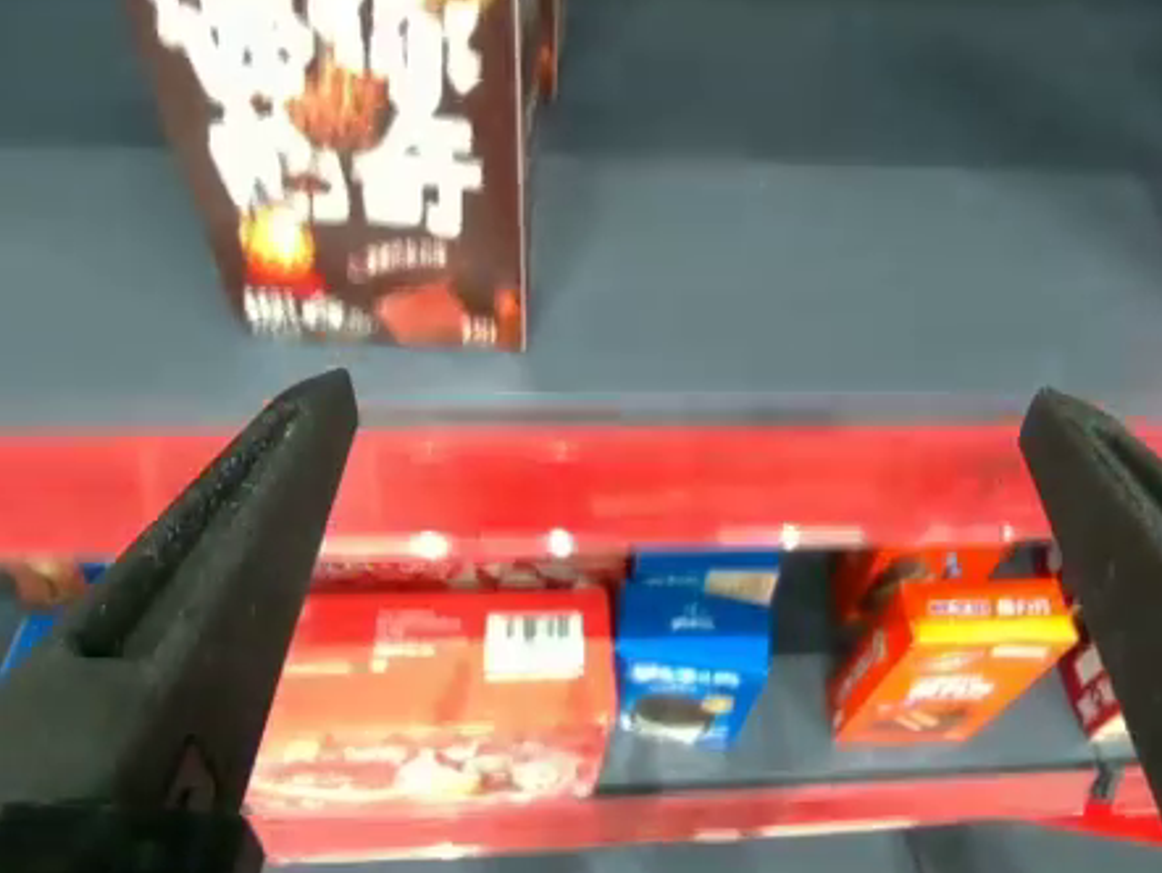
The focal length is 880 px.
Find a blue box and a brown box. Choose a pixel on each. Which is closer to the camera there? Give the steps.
Blue box: pixel (692, 640), depth ~ 54.0 cm
Brown box: pixel (348, 82), depth ~ 19.8 cm
Compare the depths: 19.8 < 54.0
Closer: brown box
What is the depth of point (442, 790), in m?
0.554
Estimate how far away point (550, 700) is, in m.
0.491
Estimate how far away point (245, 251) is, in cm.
24.1
